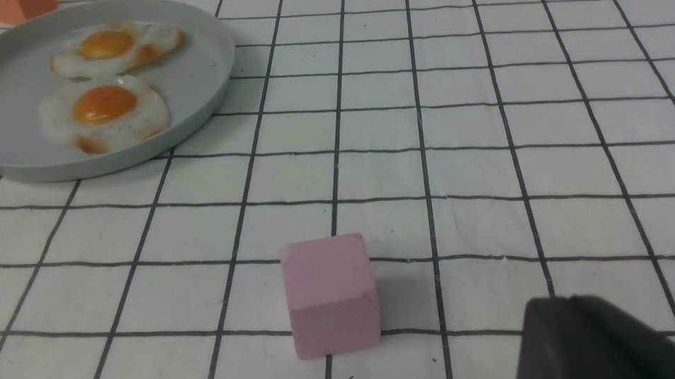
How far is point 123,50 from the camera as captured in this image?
43.1 centimetres

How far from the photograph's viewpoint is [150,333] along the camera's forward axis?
278mm

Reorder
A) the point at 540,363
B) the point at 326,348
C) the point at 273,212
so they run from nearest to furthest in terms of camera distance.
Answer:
the point at 540,363 < the point at 326,348 < the point at 273,212

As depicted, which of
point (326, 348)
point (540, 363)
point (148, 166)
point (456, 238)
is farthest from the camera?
point (148, 166)

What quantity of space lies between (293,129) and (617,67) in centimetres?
20.3

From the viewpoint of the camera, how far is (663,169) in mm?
334

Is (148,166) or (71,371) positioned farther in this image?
(148,166)

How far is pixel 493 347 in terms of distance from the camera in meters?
0.26

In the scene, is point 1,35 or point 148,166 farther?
point 1,35

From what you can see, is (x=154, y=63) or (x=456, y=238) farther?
(x=154, y=63)

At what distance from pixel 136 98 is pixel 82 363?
185 mm

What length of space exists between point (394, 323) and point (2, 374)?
0.551 feet

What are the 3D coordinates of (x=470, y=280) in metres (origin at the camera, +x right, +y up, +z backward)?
(0.060, -0.041, -0.289)

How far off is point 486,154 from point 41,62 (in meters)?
0.31

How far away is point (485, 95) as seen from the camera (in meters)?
0.39

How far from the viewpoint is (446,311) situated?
0.28 m

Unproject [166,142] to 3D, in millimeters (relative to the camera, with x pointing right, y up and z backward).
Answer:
(-97, 27, -357)

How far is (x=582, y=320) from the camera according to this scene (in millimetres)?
100

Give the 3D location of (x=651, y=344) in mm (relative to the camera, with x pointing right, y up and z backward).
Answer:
(46, -23, -95)

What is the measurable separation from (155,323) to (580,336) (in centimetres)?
22.2

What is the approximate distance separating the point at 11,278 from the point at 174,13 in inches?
9.22

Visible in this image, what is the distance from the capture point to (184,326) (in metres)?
0.28

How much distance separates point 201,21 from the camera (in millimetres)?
449
